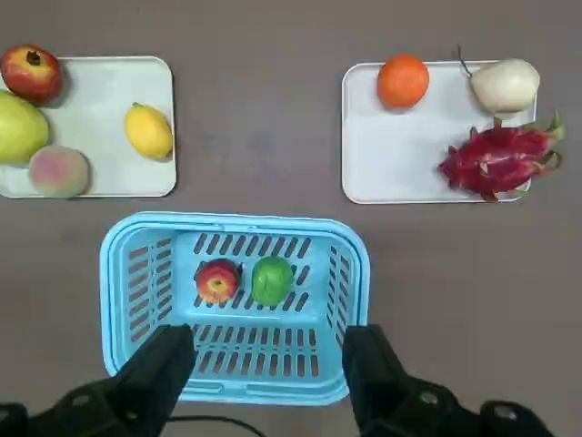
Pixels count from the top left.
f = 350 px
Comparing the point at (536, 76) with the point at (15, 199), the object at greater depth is the point at (15, 199).
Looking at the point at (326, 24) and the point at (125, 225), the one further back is the point at (326, 24).
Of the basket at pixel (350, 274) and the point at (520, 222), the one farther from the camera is the point at (520, 222).
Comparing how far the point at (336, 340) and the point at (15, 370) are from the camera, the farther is the point at (15, 370).
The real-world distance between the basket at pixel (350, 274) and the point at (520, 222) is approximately 13.6in.
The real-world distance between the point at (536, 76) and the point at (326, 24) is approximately 12.4in.
